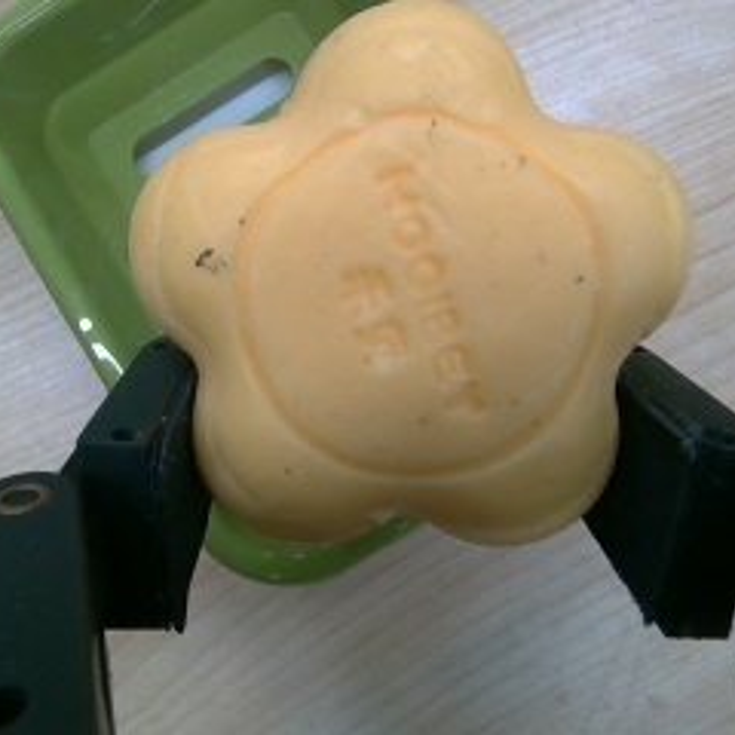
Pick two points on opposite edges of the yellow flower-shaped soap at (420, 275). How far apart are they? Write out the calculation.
Physical span ≈ 5.0 cm
Edge pixels: (239, 512), (543, 116)
Apparent span = √((543 - 239)² + (512 - 116)²) = 499 px
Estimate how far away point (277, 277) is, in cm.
6.1
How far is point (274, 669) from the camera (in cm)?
16.3
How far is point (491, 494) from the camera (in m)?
0.07
